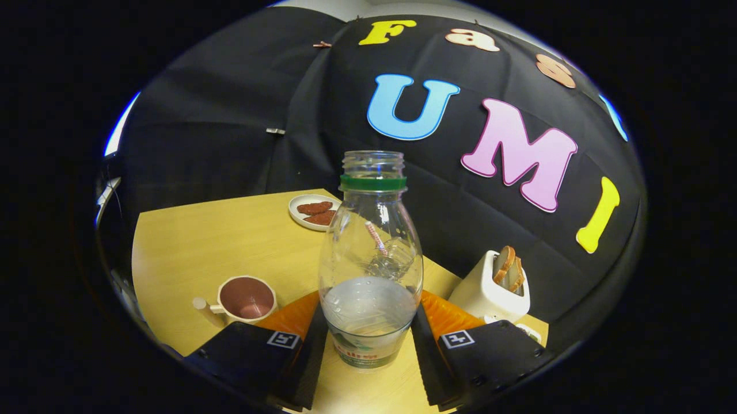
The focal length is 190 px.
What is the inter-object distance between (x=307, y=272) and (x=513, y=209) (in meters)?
0.573

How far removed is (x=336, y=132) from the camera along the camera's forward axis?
71.8 cm

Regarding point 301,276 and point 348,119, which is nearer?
point 301,276

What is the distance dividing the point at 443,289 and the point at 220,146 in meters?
1.092

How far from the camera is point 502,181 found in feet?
1.424

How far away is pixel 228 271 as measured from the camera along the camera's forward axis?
295 millimetres

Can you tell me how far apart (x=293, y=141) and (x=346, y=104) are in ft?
1.154

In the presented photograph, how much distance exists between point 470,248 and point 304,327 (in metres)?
0.563

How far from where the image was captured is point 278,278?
336 millimetres

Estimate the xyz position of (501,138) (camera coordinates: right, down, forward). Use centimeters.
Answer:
(36.6, -25.0, 40.1)

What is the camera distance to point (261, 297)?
0.209 meters

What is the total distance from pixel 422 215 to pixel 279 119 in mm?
862

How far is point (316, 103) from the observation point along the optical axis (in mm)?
743

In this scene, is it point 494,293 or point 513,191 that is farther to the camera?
point 513,191

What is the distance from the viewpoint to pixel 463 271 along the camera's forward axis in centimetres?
55.4

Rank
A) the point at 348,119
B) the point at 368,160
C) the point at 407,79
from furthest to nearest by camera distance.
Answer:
the point at 348,119 > the point at 407,79 > the point at 368,160

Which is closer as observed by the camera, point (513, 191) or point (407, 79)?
point (513, 191)

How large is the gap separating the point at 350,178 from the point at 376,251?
0.138ft

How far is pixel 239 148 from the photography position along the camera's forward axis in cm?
69.5

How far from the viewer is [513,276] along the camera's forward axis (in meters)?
0.255

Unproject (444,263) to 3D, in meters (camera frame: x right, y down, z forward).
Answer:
(0.243, 0.187, 0.587)

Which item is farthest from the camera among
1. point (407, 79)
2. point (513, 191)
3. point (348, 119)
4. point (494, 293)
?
point (348, 119)

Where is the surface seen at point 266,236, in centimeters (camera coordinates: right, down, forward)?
(-28.4, 6.7, 44.6)
